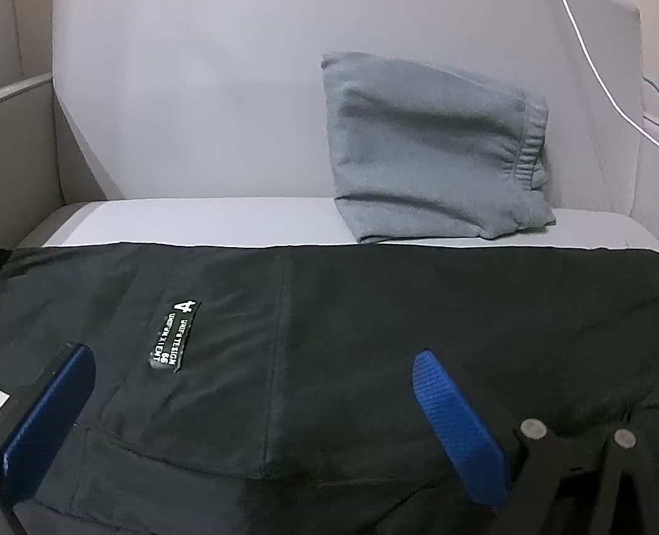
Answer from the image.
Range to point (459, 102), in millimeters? Approximately 445 mm.
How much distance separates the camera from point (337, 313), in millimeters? Roughly 309 mm from the viewpoint.
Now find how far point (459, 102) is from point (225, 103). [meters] About 0.320 m, straight-line.
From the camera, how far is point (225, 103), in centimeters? It's about 48.1 cm away.
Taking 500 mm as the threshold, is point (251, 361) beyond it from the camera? No
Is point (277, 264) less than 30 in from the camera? Yes
